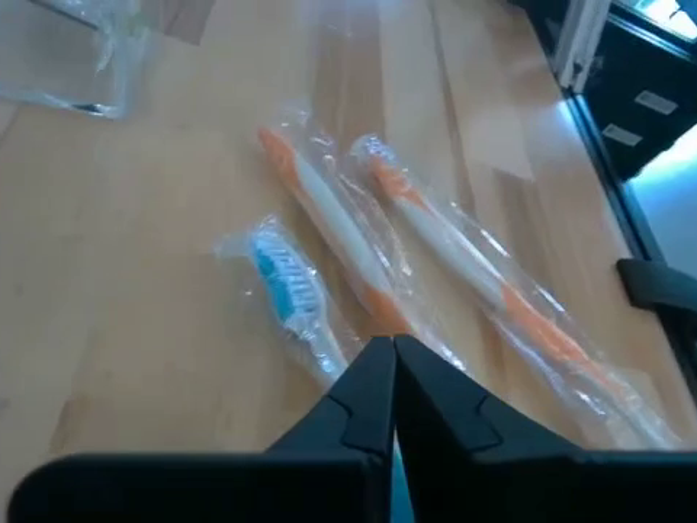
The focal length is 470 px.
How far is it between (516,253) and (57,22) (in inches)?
7.98

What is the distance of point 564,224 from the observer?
235 mm

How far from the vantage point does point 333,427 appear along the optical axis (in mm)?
63

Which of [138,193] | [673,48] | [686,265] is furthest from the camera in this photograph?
[686,265]

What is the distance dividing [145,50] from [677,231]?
7.908 feet

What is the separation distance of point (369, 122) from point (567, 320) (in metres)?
0.124

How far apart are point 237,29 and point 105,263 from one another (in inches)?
5.58

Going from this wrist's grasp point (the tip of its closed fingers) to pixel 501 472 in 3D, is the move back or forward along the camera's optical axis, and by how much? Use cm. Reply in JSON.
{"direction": "back", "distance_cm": 6.1}

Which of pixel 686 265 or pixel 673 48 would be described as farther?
pixel 686 265

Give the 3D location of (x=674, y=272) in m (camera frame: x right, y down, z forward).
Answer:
(0.163, 0.005, 0.232)

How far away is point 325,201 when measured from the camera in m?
0.170

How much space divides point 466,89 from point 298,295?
0.634ft

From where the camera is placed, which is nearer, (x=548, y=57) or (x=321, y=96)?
(x=321, y=96)

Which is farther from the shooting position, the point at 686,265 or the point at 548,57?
the point at 686,265

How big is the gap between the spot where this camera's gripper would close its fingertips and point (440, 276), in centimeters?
7.8

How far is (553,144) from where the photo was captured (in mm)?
280

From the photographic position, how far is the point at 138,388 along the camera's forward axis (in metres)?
0.119

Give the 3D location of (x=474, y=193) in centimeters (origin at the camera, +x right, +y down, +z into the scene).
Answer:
(5.9, -3.2, 22.0)

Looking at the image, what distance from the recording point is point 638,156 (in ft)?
1.641

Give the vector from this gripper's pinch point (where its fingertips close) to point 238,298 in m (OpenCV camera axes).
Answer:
(-0.045, -0.009, 0.035)

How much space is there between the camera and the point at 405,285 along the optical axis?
0.168 meters

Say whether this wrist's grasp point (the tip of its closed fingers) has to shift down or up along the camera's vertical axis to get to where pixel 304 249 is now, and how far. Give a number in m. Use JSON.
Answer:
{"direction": "up", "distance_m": 0.024}

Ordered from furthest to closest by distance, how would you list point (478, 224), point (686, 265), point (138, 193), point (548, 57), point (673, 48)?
point (686, 265) → point (673, 48) → point (548, 57) → point (478, 224) → point (138, 193)

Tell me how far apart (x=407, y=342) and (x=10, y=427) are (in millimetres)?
91

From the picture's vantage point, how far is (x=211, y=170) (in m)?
0.168

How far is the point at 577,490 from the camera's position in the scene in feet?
0.116

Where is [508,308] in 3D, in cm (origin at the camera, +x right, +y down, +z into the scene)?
(6.1, 1.8, 17.9)
